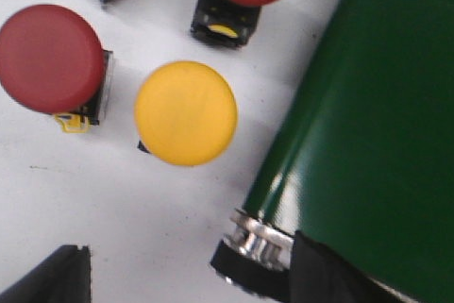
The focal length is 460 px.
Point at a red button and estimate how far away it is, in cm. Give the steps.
Pixel: (49, 62)
Edges: (49, 5), (49, 112)
Size in pixels = 112 − 5 = 107 px
Actual size ≈ 3.8 cm
Depth = focal length × actual size ÷ size in pixels = 460 × 3.8 ÷ 107 = 16.3 cm
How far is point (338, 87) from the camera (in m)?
0.178
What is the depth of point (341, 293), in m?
0.095
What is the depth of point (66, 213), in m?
0.239
